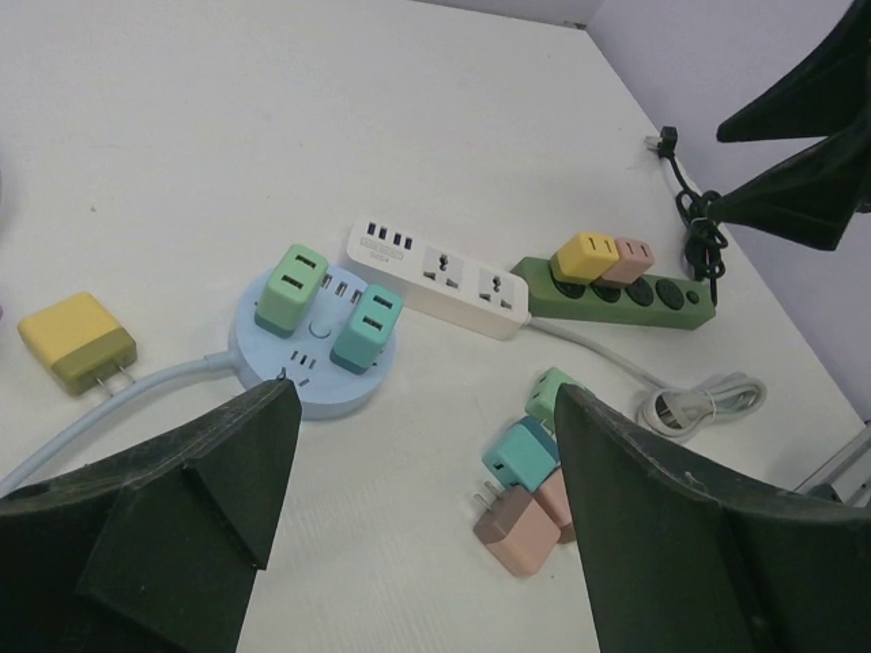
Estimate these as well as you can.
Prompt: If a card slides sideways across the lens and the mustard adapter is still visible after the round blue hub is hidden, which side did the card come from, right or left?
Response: right

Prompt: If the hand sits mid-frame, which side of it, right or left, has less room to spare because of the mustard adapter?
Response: left

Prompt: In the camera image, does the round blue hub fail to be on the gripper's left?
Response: no

